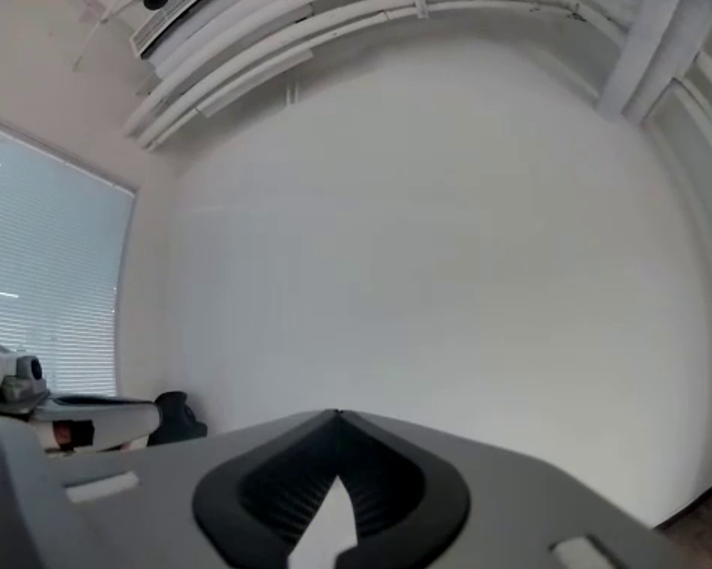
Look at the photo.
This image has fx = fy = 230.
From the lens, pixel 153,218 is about 116.2 cm away.
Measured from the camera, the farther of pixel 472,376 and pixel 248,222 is pixel 248,222.
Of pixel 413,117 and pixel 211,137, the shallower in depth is pixel 413,117.
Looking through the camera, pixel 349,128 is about 95.6 cm away.
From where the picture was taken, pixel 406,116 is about 88.2 cm away.
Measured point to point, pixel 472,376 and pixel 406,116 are 105.4 cm apart.
